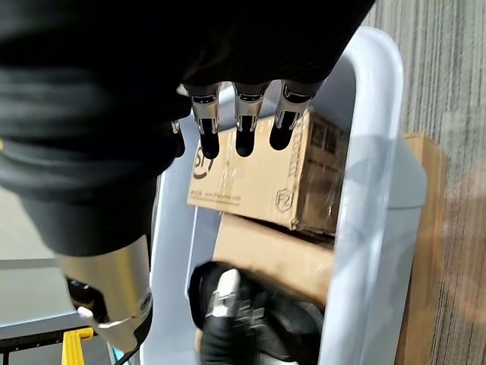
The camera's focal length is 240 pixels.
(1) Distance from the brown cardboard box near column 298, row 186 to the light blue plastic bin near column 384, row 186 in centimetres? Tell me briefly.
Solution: Best guess: 10.1 cm.
